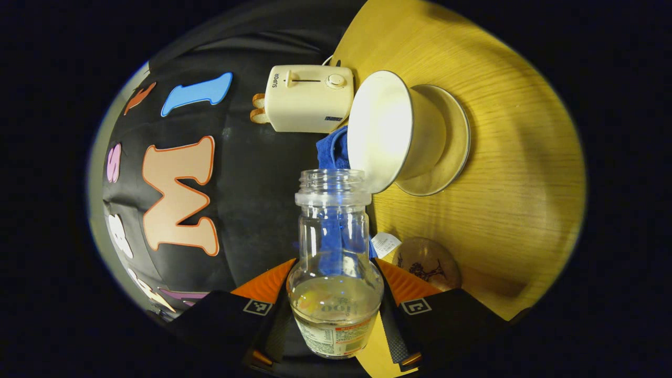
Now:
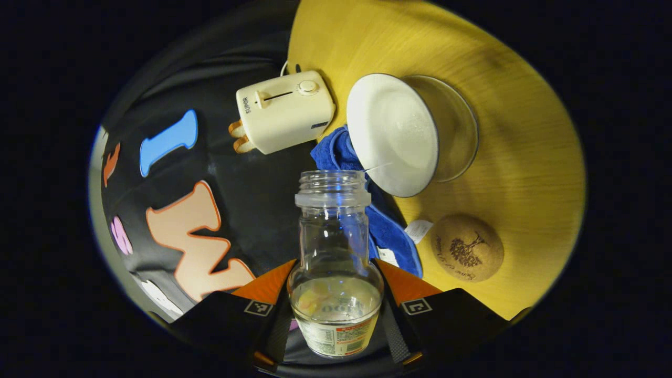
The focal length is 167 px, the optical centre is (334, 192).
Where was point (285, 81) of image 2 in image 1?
[319, 69]
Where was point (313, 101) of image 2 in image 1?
[335, 95]
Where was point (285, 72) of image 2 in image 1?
[326, 64]
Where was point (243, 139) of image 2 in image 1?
[261, 111]
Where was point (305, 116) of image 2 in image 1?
[323, 107]
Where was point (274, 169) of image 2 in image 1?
[278, 145]
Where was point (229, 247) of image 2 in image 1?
[207, 204]
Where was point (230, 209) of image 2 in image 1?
[224, 170]
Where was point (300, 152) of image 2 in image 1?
[308, 138]
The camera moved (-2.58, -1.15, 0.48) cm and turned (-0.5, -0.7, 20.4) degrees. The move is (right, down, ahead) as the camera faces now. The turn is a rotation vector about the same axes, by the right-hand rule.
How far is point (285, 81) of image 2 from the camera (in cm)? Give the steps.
Same point in image 1: (319, 69)
Lens distortion: too large to triangulate
Estimated depth ~ 22.2 cm
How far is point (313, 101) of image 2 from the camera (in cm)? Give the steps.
Same point in image 1: (335, 95)
Lens distortion: too large to triangulate
Estimated depth ~ 24.1 cm
